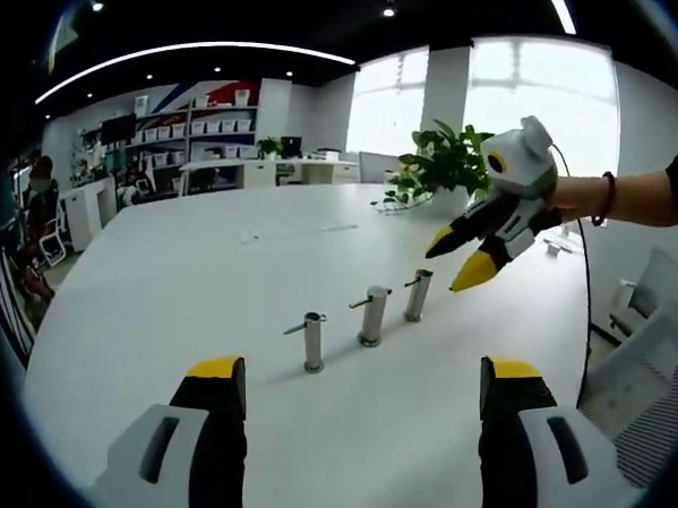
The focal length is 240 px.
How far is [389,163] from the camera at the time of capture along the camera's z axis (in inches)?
72.07

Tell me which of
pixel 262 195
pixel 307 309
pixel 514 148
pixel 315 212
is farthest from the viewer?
pixel 262 195

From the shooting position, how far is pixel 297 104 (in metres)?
5.117

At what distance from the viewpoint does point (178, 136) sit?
372.9 centimetres

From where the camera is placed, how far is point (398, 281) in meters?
0.376

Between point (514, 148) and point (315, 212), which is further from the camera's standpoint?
point (315, 212)

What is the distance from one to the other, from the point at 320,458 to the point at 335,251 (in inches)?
14.43

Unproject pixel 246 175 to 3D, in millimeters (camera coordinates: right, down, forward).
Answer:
(-1173, -969, 2739)

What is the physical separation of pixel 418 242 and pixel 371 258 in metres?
0.164

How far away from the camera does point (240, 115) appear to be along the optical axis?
438.6cm

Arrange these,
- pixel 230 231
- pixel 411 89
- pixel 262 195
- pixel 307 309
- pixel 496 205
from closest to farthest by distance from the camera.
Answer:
pixel 496 205
pixel 307 309
pixel 230 231
pixel 262 195
pixel 411 89

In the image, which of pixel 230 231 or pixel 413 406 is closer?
pixel 413 406

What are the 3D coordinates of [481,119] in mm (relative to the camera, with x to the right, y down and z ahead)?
(1590, -1552, 2062)

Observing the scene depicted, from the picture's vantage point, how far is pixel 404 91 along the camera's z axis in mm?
3013

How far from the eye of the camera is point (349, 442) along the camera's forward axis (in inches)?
5.58

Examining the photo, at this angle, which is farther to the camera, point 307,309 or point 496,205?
point 307,309

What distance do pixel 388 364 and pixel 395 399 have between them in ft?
0.142

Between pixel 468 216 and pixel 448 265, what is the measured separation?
22.2 centimetres

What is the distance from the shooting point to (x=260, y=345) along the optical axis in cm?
23.0

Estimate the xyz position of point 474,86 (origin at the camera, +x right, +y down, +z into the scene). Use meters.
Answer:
(1.567, -2.016, 1.995)

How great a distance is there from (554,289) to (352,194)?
844 mm

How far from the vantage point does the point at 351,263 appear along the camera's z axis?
0.422 m

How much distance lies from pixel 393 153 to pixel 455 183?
10.172 feet
